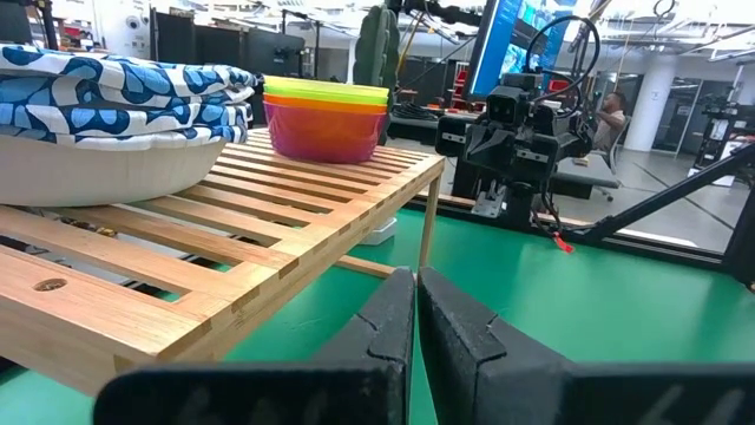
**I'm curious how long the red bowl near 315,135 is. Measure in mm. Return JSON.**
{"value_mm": 100}

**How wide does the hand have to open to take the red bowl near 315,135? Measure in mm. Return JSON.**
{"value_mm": 46}

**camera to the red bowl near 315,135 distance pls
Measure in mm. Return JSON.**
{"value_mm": 328}

